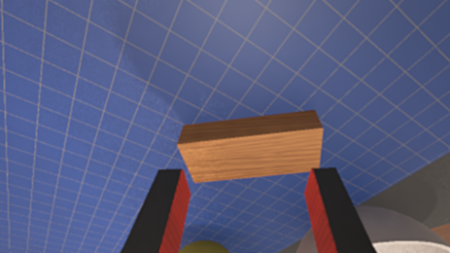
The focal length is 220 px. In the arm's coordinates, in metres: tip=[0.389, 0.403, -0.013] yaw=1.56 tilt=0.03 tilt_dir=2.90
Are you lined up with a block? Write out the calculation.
Block: pixel (252, 146)
Going straight down, the gripper lands at: (246, 143)
Gap right in the picture: about 0.002 m
Gap up in the picture: about -0.001 m
Picture right, in the arm's axes = (cos(yaw), sin(yaw)) = (cos(1.56), sin(1.56)) = (0.011, 1.000)
Picture up, in the arm's axes = (-sin(yaw), cos(yaw)) = (-1.000, 0.011)
Move = gap right * picture right + gap up * picture up = 0.002 * (0.011, 1.000) + (-0.001) * (-1.000, 0.011) = (0.001, 0.002) m
Target = tip + move = (0.389, 0.403) + (0.001, 0.002) = (0.390, 0.405) m
Length of the move = sqrt(0.001^2 + 0.002^2) = 0.002 m
Lined up (within 0.02 m)? 0.002 < 0.02, so yes
